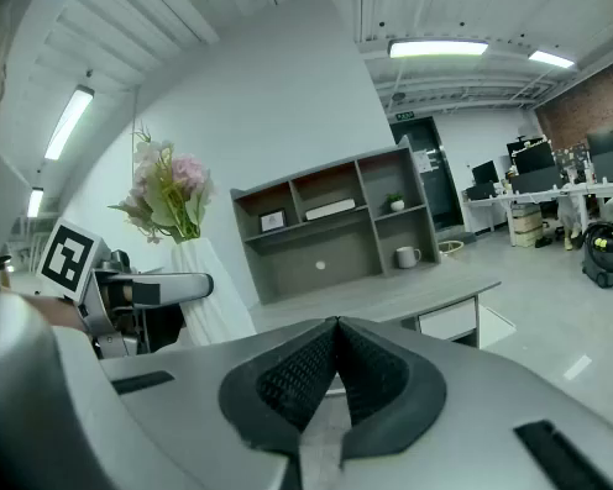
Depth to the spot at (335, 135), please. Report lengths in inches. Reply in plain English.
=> 34.8 inches.
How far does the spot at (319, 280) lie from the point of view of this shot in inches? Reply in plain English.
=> About 39.7 inches from the camera.
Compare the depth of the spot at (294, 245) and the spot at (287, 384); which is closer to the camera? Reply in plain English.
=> The spot at (287, 384) is closest.
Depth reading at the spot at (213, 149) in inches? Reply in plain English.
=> I'd estimate 42.1 inches.
